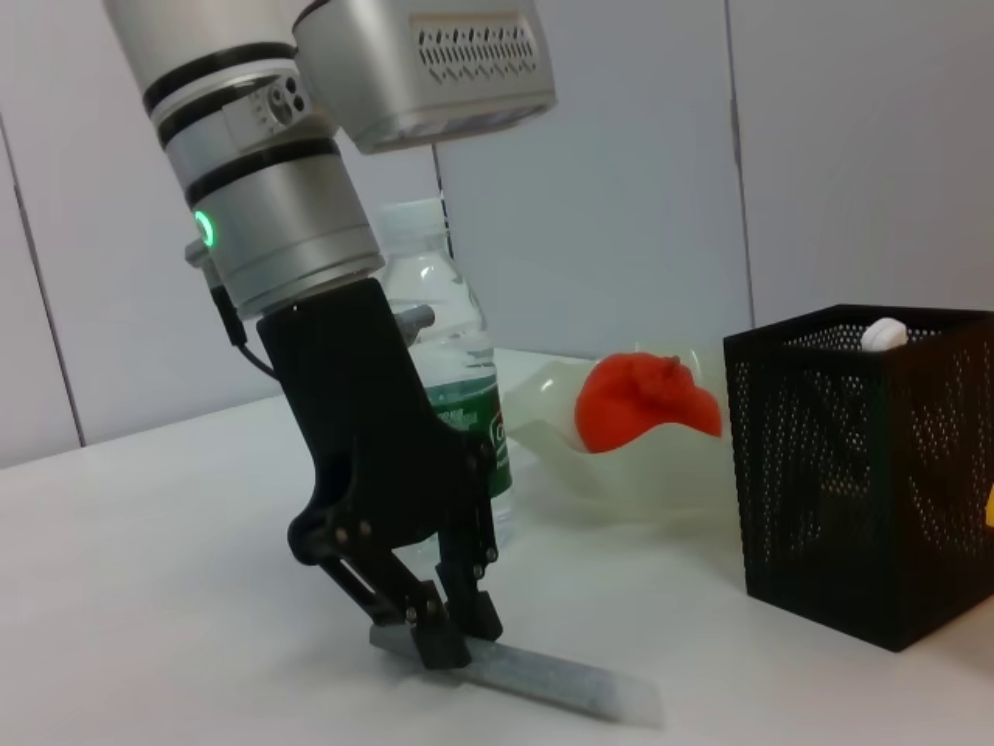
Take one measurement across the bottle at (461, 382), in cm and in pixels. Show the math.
Physical span ≈ 16.4 cm
Edge pixels: (397, 205), (510, 514)
Span in pixels = √((510 - 397)² + (514 - 205)²) = 329 px
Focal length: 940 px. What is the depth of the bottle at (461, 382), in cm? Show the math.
Distance = focal length × physical span / span in pixels = 940 × 16.4 / 329 = 46.9 cm
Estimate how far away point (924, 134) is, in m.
0.581
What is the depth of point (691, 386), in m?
0.535
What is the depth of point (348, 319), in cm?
30.8
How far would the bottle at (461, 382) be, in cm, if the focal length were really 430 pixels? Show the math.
Distance = focal length × physical span / span in pixels = 430 × 16.4 / 329 = 21.4 cm
